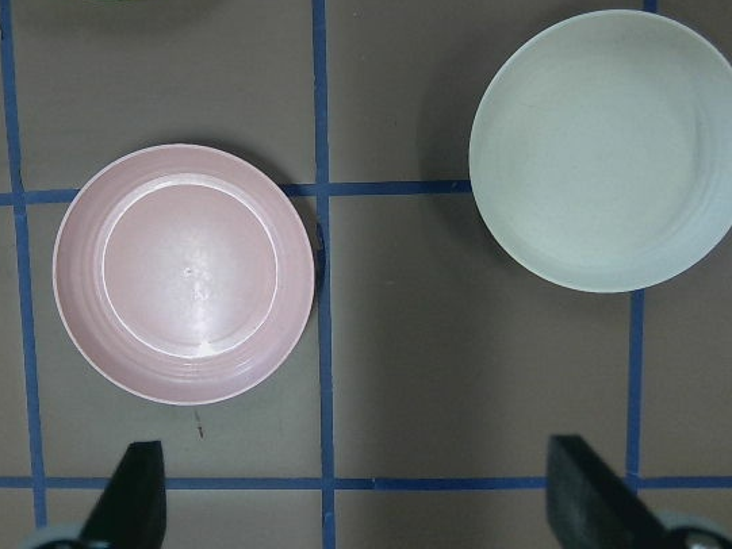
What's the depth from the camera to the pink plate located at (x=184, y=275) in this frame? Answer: ~501 mm
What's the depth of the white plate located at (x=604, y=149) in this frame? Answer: ~468 mm
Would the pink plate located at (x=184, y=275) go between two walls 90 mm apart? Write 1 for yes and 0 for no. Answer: 0
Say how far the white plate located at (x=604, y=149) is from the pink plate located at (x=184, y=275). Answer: ~335 mm
